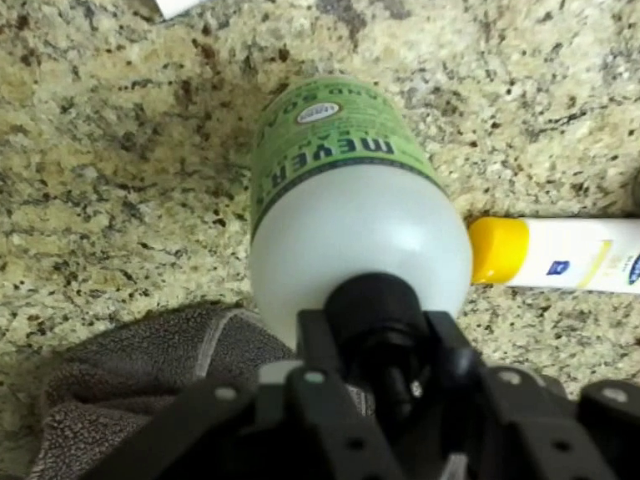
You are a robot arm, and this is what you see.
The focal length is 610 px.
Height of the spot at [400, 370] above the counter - 0.208 m.
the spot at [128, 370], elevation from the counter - 0.025 m.
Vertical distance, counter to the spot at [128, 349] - 0.019 m.
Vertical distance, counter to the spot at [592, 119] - 0.000 m.
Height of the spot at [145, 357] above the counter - 0.024 m.
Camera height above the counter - 0.317 m.
